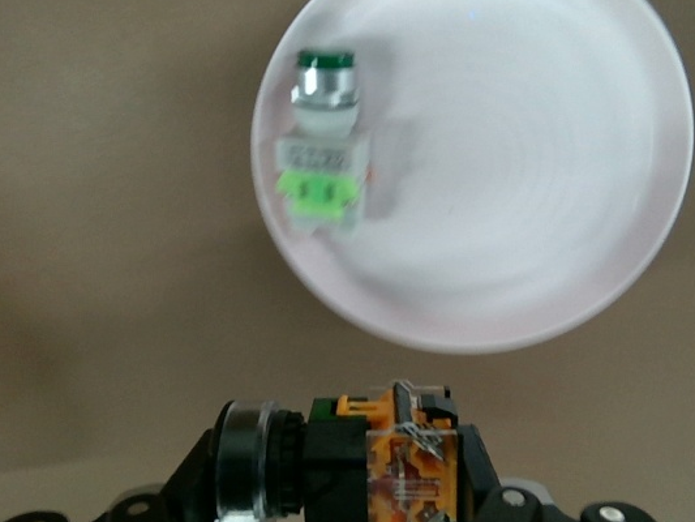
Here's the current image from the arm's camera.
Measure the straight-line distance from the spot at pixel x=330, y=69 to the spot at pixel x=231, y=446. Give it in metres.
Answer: 0.145m
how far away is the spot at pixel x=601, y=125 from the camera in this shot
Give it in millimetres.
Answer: 206mm
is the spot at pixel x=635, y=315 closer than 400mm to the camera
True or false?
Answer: true
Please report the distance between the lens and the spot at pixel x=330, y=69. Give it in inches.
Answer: 8.0in
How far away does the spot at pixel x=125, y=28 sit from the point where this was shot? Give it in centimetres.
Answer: 23.8cm
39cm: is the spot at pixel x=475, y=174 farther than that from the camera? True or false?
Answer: false
